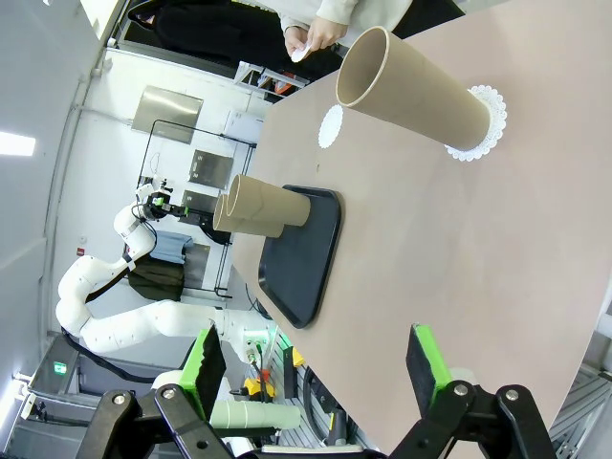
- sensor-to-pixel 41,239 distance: 329.0 centimeters
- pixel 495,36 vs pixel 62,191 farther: pixel 62,191
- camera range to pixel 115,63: 362.1 centimeters
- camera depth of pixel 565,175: 24.7 centimeters
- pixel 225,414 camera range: 76.8 centimeters
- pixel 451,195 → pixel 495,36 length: 21.4 centimeters
